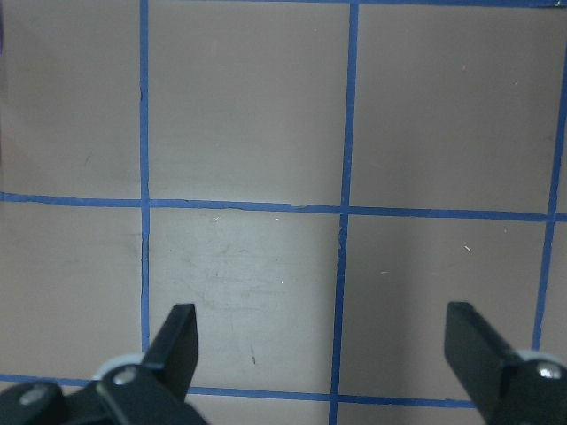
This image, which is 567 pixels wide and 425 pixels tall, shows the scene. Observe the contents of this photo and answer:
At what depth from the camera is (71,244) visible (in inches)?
20.11

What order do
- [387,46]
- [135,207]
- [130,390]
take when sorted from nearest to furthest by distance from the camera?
1. [130,390]
2. [387,46]
3. [135,207]

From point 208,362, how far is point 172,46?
385mm

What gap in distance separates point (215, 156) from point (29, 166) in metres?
0.228

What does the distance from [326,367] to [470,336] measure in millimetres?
423

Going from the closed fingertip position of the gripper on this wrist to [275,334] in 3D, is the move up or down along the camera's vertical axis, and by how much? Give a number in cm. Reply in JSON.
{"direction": "down", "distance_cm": 11.4}

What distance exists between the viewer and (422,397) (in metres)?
0.515

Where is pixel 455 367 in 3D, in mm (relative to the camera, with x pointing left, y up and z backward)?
(-54, -52, -136)

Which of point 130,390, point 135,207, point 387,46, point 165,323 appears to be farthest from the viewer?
point 135,207

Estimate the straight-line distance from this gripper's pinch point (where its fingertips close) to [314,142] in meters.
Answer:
0.346

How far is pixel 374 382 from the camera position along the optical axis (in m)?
0.516

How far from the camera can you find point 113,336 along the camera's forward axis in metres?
0.523

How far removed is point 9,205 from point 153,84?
0.771 feet

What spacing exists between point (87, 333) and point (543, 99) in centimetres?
61.5

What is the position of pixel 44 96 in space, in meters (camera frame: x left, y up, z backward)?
(0.292, 0.137, -0.490)

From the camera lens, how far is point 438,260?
0.494 meters

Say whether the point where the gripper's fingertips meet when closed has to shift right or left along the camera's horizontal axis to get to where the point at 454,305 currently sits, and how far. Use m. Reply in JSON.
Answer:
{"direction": "right", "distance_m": 0.044}

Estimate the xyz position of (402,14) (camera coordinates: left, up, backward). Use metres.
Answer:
(-0.125, 0.221, -0.464)

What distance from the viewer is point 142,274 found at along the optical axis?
51.2 centimetres

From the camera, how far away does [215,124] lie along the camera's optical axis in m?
0.486

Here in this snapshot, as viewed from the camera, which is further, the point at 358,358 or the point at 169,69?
the point at 358,358

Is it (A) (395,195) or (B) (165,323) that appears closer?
(B) (165,323)

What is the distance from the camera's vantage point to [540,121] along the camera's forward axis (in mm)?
471

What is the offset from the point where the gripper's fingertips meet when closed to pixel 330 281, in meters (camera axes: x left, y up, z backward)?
(-0.037, -0.046, -0.344)

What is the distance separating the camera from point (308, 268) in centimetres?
50.2

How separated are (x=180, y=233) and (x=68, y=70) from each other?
23.1 centimetres
